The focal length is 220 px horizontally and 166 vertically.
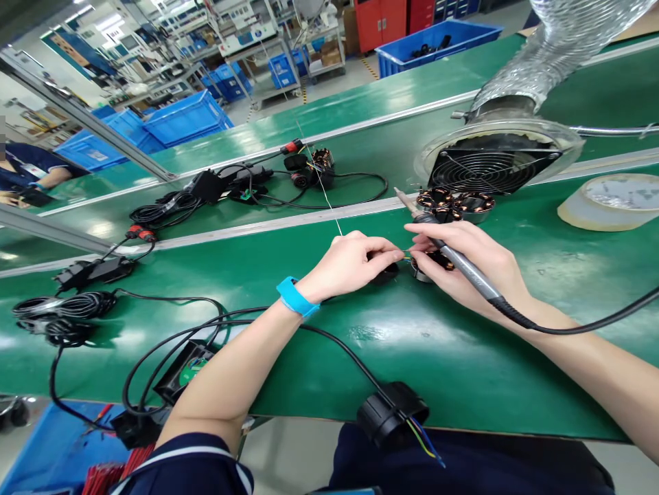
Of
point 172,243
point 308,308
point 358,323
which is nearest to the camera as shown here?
point 308,308

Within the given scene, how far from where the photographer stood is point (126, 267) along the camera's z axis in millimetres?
505

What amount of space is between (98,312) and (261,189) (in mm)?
537

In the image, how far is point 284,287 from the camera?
247 millimetres

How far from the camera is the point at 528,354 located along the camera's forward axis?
257mm

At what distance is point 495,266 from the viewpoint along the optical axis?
196 millimetres

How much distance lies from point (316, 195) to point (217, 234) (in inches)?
10.93

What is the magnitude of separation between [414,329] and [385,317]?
0.133 feet

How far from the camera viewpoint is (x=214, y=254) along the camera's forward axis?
0.488 m

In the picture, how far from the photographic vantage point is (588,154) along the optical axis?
15.71 inches

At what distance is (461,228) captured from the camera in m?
0.213

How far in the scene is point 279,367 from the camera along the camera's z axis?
30.1cm

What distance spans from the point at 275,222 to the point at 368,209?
0.694 feet

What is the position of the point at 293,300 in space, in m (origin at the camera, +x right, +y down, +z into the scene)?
(-0.040, 0.076, 0.231)

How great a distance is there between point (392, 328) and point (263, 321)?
174 mm

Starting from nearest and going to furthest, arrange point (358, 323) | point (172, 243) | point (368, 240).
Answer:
point (368, 240)
point (358, 323)
point (172, 243)

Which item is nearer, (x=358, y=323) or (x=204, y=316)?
(x=358, y=323)

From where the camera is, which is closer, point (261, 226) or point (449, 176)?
point (449, 176)

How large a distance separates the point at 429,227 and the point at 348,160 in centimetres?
46.8

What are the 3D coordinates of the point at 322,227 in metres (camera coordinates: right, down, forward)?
(-0.014, -0.054, 0.444)

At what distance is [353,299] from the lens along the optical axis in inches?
13.36

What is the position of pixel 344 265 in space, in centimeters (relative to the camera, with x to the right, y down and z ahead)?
(1.6, 2.7, 23.8)
